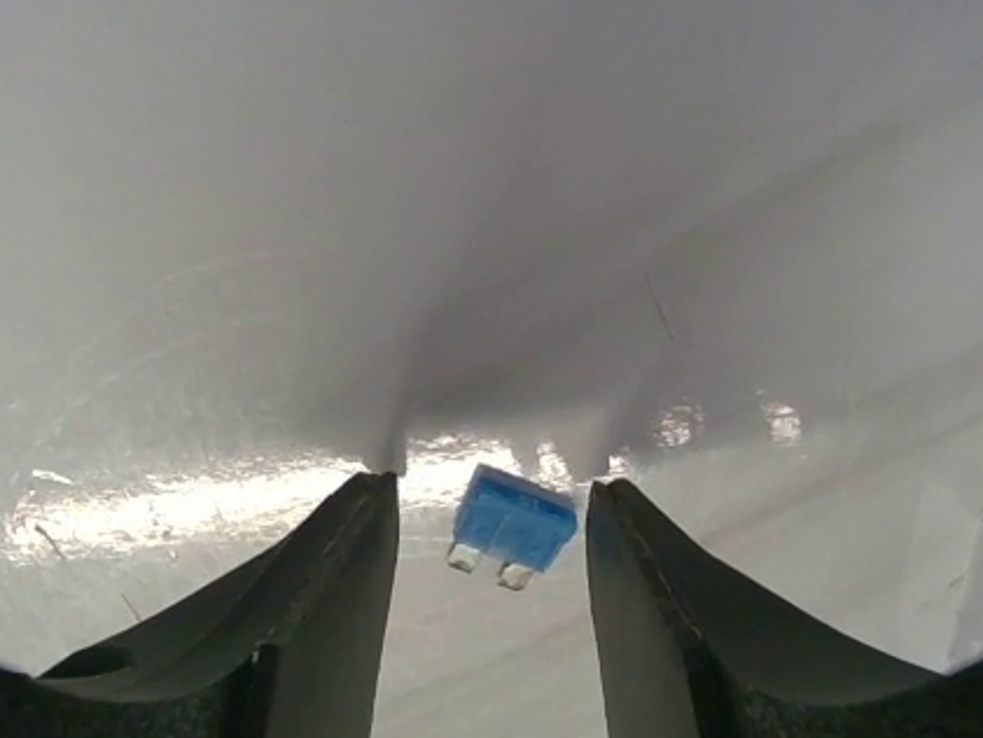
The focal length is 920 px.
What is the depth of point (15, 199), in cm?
13.4
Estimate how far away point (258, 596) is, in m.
0.09
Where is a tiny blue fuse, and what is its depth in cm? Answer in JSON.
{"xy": [519, 517], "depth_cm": 16.0}
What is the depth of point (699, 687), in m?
0.07
